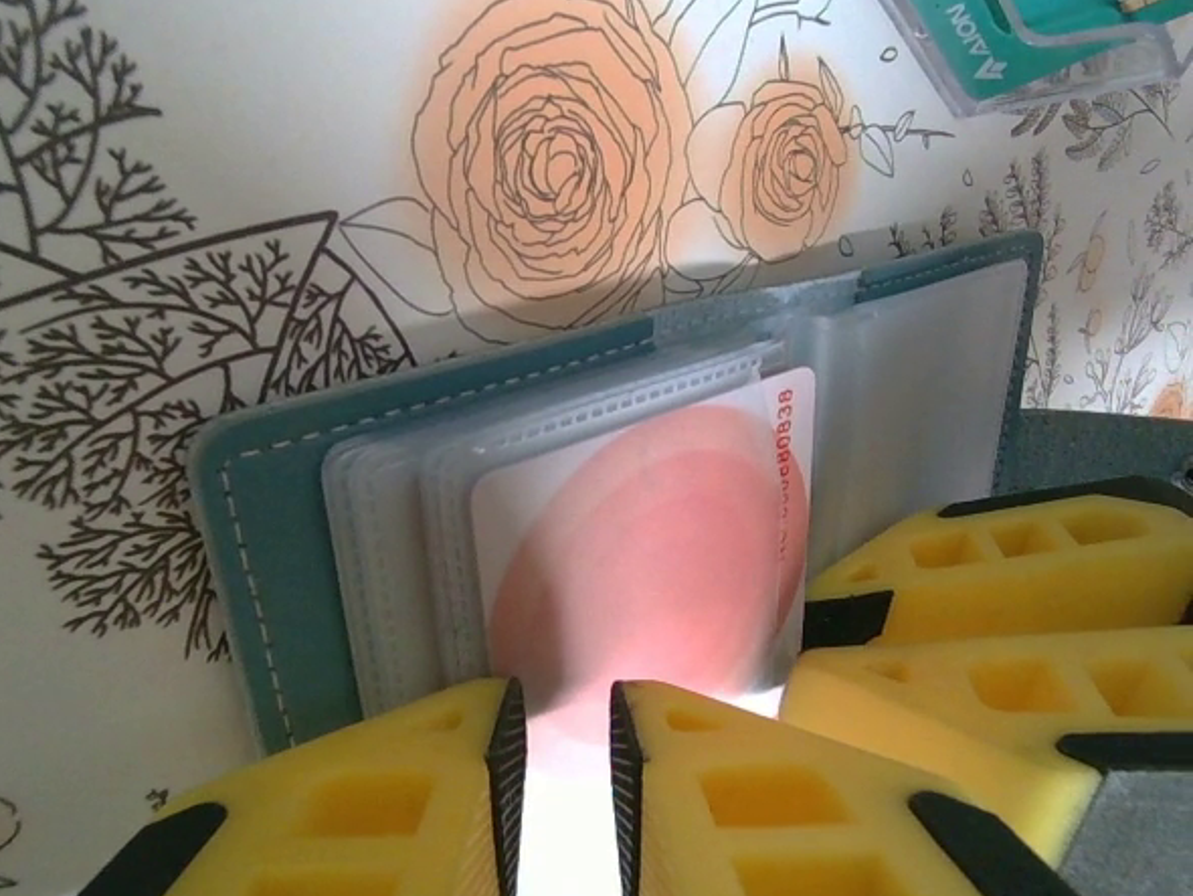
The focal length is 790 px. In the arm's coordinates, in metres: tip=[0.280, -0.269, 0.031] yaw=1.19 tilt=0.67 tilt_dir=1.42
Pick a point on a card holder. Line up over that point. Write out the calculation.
Card holder: pixel (286, 545)
Going straight down, the gripper lands at: (549, 699)
Error right in the image ~ -0.027 m
Error up in the image ~ 0.027 m
Image right, in the arm's axes = (cos(yaw), sin(yaw)) = (cos(1.19), sin(1.19)) = (0.372, 0.928)
Image up, in the arm's axes = (-sin(yaw), cos(yaw)) = (-0.928, 0.372)
Move = error right * image right + error up * image up = -0.027 * (0.372, 0.928) + 0.027 * (-0.928, 0.372) = (-0.035, -0.015) m
Goal = tip + move = (0.280, -0.269) + (-0.035, -0.015) = (0.245, -0.284) m
Distance to move = sqrt((-0.035)**2 + (-0.015)**2) = 0.038 m
Lined up already (within 0.02 m)? 0.038 >= 0.02, so no
